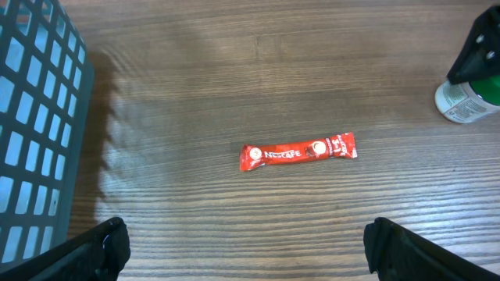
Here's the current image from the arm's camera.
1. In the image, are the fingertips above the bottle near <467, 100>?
No.
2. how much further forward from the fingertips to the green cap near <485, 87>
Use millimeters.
221 mm along the approach axis.
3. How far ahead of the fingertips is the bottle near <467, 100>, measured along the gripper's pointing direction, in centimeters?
The bottle near <467, 100>: 23.9 cm.
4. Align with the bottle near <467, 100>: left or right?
Easy: right.
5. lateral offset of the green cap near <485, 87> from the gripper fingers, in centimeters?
Roughly 27.5 cm to the right.
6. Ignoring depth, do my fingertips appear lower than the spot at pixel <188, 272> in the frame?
No.
